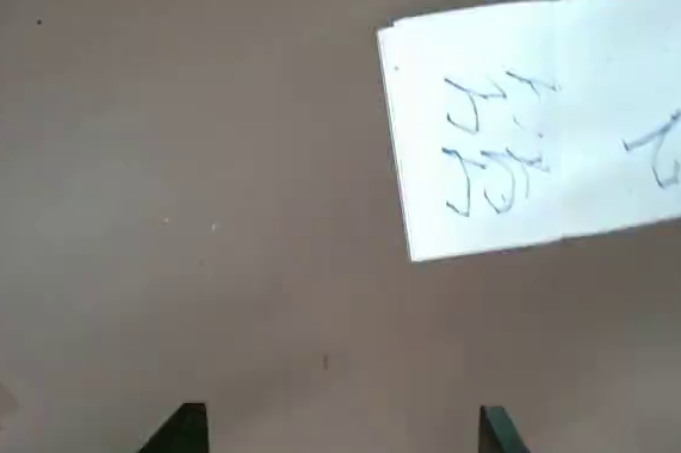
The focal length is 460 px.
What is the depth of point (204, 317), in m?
0.463
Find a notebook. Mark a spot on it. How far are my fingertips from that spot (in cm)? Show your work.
Where the fingertips would meet: at (346, 411), depth ≈ 15.6 cm
Notebook: at (548, 117), depth ≈ 41.1 cm
Ahead = object depth - fingertip depth = 41.1 - 15.6 = 25.5 cm
Right of the fingertips ≈ 16.7 cm
Down from the fingertips ≈ -18.0 cm
Distance = √(ahead² + right² + down²) = √(25.5² + 16.7² + (-18.0)²) = 35.4 cm
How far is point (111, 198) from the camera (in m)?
0.433
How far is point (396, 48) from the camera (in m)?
0.399
